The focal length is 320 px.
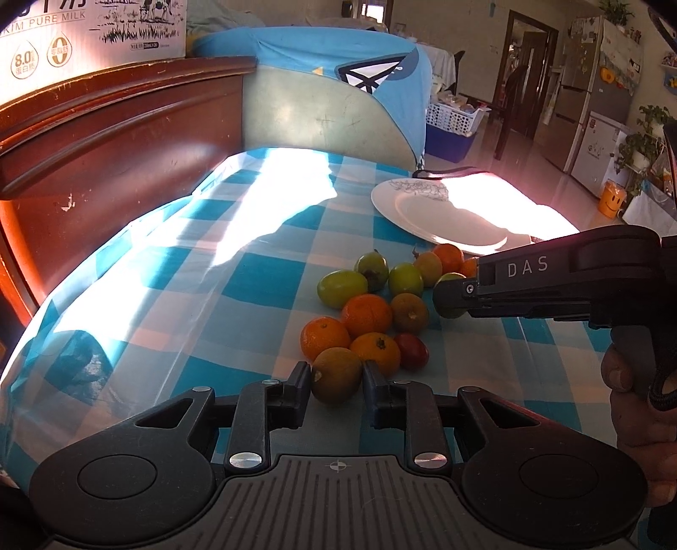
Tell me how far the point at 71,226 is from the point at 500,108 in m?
2.515

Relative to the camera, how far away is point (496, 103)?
349.2cm

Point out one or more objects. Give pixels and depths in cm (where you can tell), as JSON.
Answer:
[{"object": "blue cushion", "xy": [296, 50], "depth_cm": 39.9}, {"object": "brownish-green fruit", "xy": [336, 374], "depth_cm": 14.0}, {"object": "blue checked tablecloth", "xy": [211, 296], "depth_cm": 22.8}, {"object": "milk carton box", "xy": [85, 30]}, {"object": "dark wooden headboard", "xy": [105, 140], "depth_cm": 19.6}]

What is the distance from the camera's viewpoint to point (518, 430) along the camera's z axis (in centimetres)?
6.5

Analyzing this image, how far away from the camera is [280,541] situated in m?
0.039

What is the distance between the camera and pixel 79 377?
0.156m

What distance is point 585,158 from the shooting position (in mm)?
2040

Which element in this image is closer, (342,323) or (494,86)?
(342,323)

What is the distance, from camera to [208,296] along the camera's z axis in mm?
228

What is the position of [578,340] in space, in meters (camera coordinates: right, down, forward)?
(0.225, 0.045, 0.233)

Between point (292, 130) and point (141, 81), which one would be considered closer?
point (141, 81)

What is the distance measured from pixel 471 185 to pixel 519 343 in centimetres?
30.4

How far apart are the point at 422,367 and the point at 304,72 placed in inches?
18.88

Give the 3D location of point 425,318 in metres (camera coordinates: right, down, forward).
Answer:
(0.058, 0.018, 0.209)

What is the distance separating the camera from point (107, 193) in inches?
8.71

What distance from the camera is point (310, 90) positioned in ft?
1.453

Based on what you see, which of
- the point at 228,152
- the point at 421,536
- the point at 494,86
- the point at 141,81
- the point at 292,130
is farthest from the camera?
the point at 494,86

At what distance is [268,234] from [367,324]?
0.155 meters
